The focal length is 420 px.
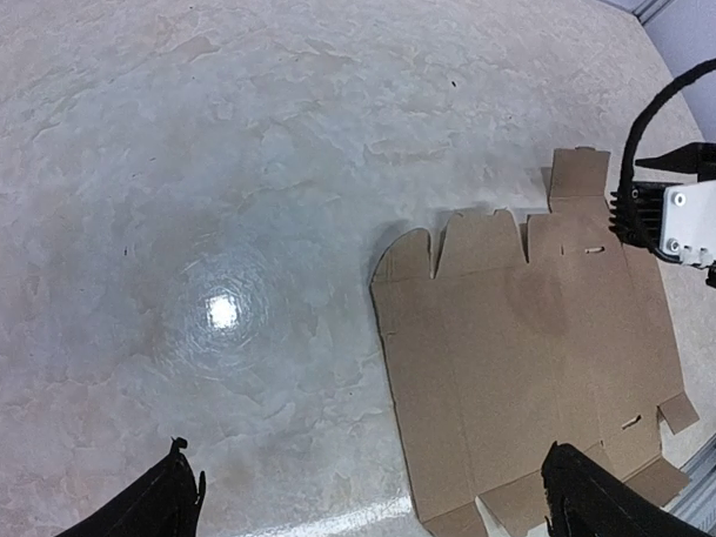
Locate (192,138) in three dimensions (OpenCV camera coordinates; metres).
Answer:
(-0.126, -0.099, 0.289)

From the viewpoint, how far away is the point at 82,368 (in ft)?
0.750

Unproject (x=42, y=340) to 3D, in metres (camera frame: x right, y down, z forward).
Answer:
(-0.216, 0.049, 0.225)

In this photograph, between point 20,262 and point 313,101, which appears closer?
point 20,262

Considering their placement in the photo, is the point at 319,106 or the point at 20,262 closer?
the point at 20,262

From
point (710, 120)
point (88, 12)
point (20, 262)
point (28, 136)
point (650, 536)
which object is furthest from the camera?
point (710, 120)

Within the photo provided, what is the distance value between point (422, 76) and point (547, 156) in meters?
0.148

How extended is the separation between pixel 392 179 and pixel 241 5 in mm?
231

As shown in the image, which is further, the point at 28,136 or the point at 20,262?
the point at 28,136

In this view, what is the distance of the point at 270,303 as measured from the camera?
0.900 ft

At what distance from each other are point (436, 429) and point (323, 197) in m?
0.187

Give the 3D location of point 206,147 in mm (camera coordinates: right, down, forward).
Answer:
(-114, -91, 290)

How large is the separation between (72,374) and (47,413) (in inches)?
1.36

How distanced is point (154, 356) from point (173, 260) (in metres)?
0.066

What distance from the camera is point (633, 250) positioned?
382 millimetres

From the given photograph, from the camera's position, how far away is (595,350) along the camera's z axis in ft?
1.090

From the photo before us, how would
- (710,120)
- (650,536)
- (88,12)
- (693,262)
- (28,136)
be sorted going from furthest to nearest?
1. (710,120)
2. (88,12)
3. (28,136)
4. (693,262)
5. (650,536)

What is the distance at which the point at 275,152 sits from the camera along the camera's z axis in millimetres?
304

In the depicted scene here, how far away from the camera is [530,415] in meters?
0.299

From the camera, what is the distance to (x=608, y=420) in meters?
0.319

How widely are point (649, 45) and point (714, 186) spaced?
642 millimetres

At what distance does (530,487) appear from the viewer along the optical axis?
0.282 metres

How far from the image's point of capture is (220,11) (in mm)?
327
